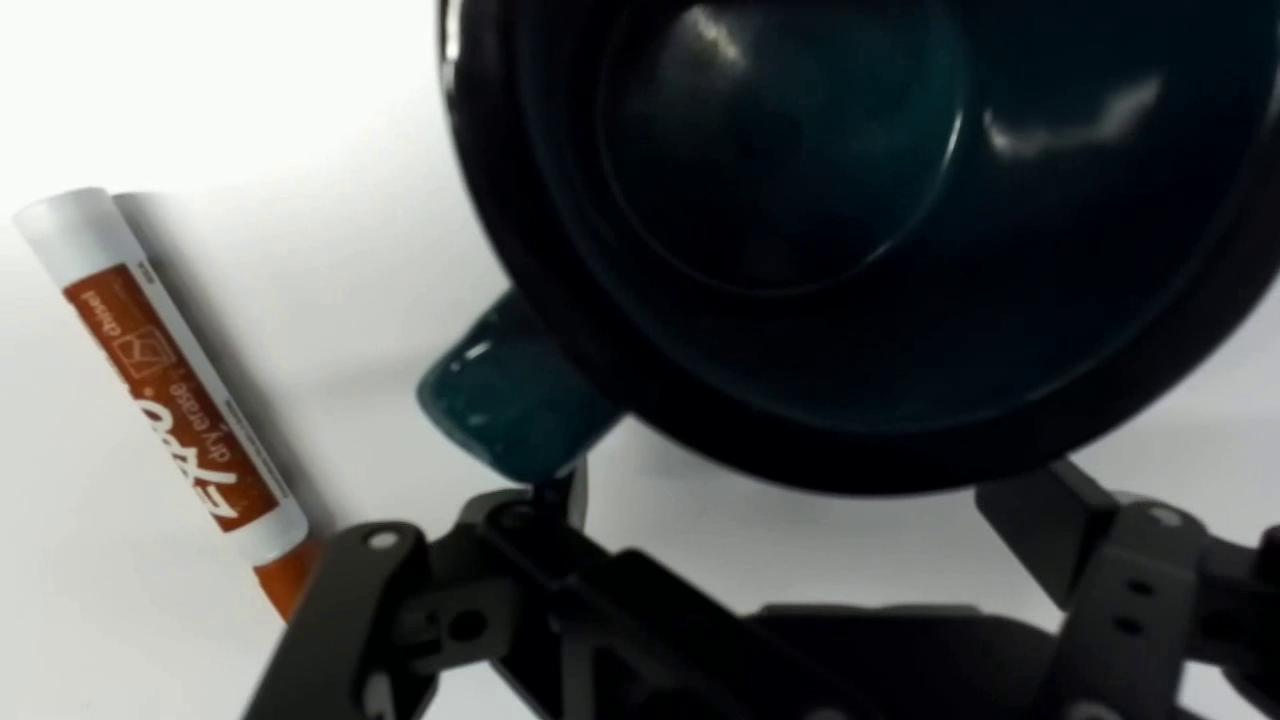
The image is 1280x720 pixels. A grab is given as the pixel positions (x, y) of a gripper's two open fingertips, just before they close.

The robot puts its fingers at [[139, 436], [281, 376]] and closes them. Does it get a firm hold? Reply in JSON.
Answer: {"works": true}

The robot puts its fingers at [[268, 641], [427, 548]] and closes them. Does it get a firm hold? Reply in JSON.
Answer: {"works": false, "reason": "slips"}

